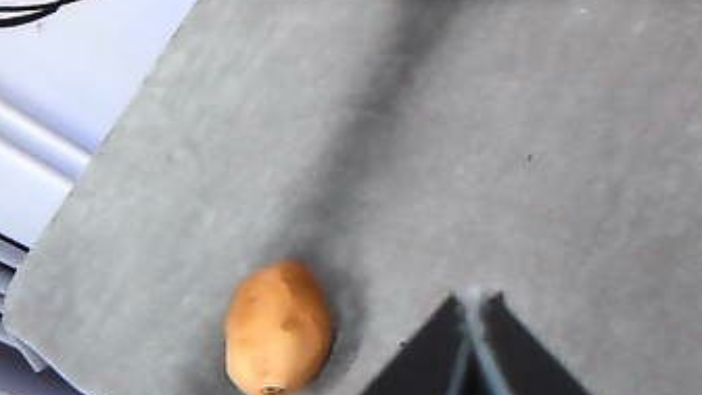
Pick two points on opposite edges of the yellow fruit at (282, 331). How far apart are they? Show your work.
Actual size: about 6.3 cm
Endpoints: (226, 331), (331, 331)
Size in pixels = 331 - 226 = 105 px
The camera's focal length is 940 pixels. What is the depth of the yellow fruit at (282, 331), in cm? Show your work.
Distance from the camera = focal length * actual size / size in pixels = 940 * 6.3 / 105 = 56.4 cm
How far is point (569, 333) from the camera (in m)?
0.498
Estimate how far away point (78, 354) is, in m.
0.774
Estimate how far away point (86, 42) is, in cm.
159.2
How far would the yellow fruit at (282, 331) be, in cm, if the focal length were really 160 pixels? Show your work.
Distance from the camera = focal length * actual size / size in pixels = 160 * 6.3 / 105 = 9.6 cm
